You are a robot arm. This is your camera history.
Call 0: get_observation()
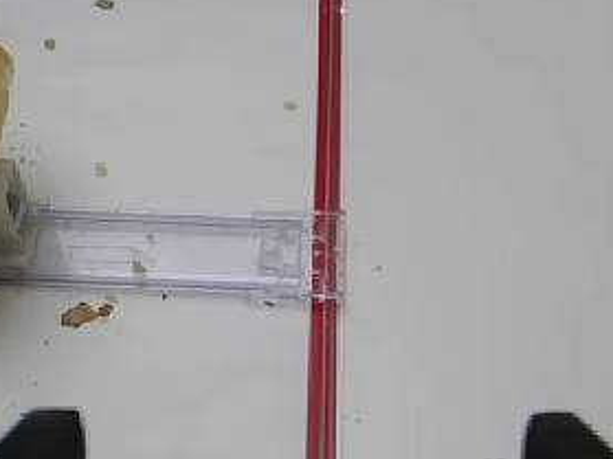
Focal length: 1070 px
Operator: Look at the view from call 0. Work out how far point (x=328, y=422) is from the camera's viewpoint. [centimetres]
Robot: 37.0
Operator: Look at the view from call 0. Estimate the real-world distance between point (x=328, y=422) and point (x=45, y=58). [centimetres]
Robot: 20.9
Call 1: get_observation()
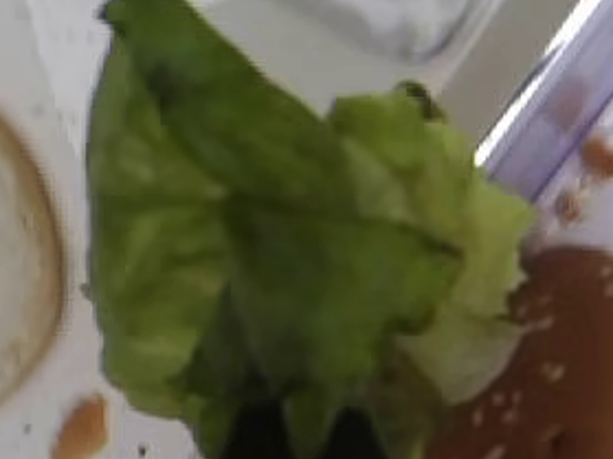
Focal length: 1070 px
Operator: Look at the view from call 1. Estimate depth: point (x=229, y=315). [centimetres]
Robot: 11.3
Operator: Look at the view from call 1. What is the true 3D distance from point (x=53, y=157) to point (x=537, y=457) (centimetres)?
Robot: 12.6
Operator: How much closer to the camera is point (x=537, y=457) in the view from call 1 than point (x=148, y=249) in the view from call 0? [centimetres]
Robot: 23.4
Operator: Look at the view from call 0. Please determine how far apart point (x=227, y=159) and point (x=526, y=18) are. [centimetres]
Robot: 15.8
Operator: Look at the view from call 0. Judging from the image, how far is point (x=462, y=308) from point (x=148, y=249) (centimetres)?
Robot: 12.1
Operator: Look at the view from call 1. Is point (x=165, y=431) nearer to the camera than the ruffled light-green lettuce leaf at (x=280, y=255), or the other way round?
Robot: ruffled light-green lettuce leaf at (x=280, y=255)
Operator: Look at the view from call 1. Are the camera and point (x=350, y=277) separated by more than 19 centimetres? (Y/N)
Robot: N
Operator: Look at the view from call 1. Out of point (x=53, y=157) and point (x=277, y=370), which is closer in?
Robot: point (x=277, y=370)
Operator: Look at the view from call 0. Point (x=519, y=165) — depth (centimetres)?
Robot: 43.8
